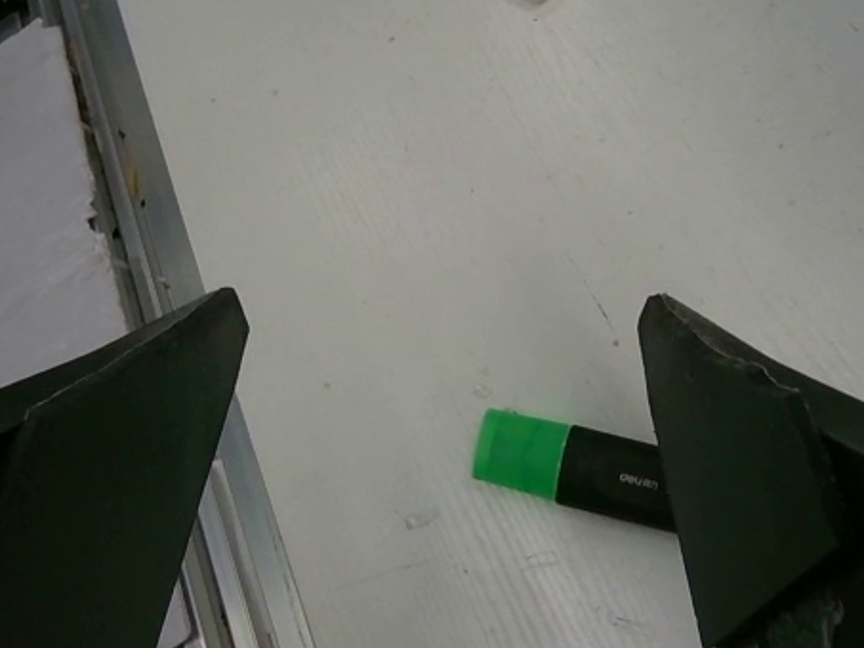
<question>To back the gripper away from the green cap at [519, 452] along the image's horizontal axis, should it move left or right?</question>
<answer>left</answer>
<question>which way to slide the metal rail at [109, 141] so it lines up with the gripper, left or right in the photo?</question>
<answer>right</answer>
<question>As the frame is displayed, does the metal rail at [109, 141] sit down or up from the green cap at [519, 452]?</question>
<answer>up</answer>
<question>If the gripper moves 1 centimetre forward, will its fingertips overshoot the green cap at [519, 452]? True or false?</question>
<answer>false</answer>
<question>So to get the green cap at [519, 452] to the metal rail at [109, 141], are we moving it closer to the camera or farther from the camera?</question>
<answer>farther</answer>
